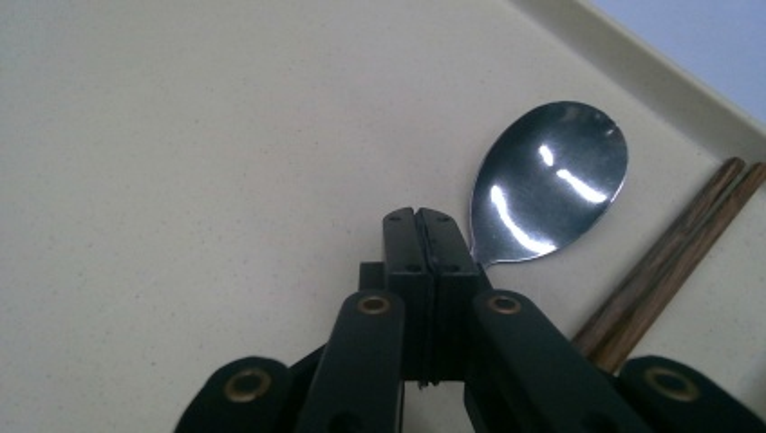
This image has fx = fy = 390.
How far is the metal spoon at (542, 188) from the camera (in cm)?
11.4
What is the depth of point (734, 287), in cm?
10.9
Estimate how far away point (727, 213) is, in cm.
11.2
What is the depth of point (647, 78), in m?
0.128
